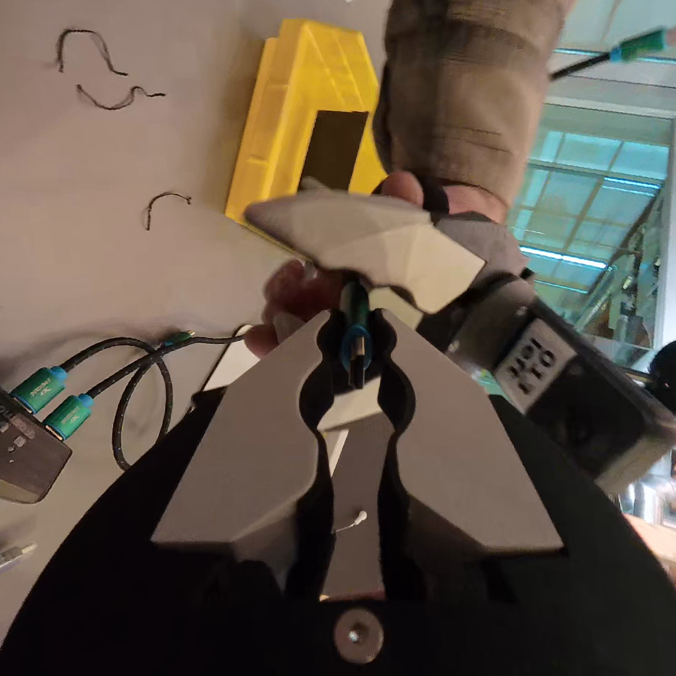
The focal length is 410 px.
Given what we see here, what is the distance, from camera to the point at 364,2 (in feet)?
2.443

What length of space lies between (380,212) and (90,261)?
0.939ft

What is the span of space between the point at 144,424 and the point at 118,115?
0.275 metres

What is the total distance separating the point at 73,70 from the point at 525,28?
0.885 feet

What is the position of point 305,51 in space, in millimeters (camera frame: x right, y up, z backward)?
(-33, 300, -448)

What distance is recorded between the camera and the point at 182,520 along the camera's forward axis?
6.7cm

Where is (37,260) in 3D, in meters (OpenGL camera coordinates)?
(-0.200, 0.050, -0.285)

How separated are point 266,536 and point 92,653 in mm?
25

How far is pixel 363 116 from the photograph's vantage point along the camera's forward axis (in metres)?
0.541

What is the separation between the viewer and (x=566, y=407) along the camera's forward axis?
16.8cm

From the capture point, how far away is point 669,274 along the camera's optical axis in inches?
129.46

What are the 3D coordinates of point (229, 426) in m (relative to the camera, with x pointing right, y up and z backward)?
(-0.022, -0.019, -0.086)

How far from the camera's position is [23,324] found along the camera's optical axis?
28.7 centimetres

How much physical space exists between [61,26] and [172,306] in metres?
0.219

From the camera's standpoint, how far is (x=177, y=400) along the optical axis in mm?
461

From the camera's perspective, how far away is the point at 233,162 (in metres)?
0.447

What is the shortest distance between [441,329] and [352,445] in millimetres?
352

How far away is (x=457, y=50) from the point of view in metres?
0.183
